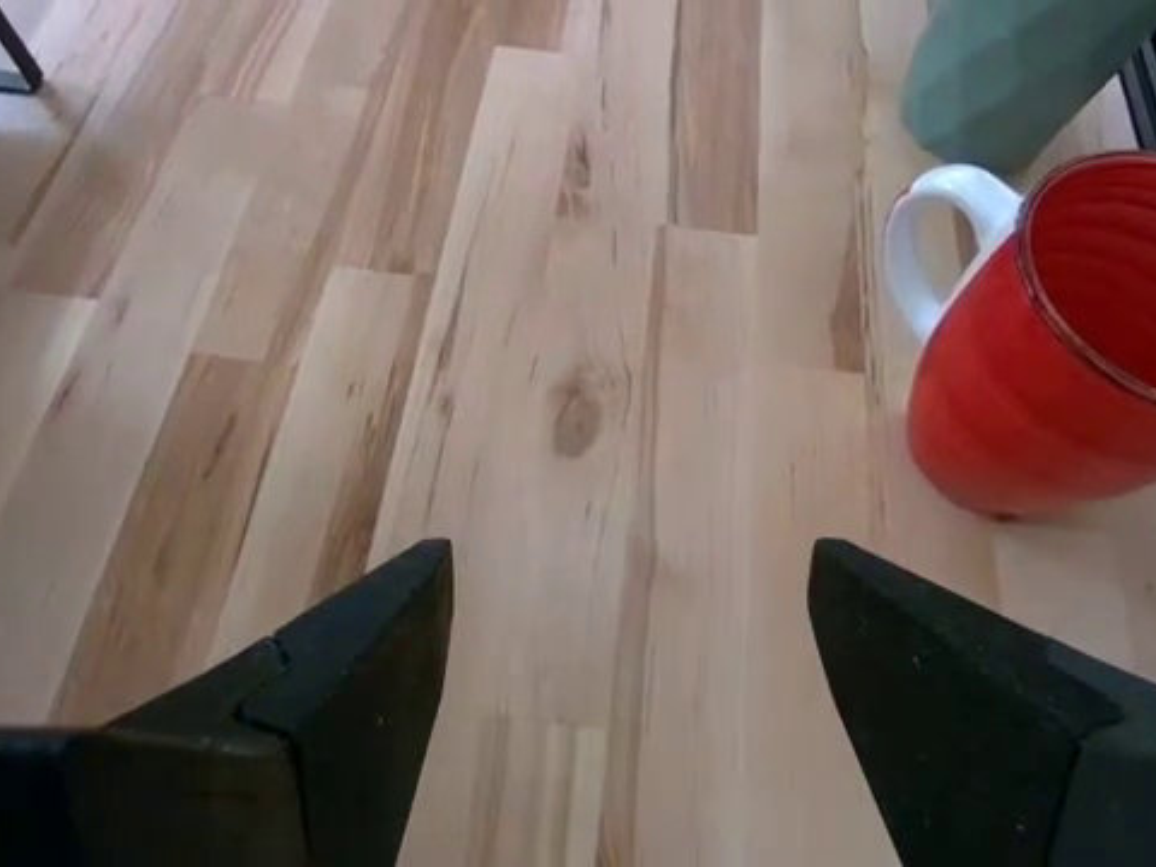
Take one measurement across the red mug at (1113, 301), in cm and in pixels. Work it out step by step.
True size ≈ 9.6 cm
Opposite edges: (1094, 156), (1139, 487)
Apparent size = √((1139 - 1094)² + (487 - 156)²) = 334 px
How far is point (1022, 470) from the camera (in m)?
0.237
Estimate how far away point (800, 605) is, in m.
0.270
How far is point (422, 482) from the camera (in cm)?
28.4
